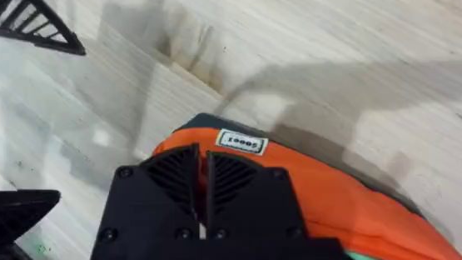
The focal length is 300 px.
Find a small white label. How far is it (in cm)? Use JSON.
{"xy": [231, 139], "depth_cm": 22.7}
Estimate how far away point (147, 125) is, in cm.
30.0
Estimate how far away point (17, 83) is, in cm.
34.0
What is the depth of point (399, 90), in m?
0.237
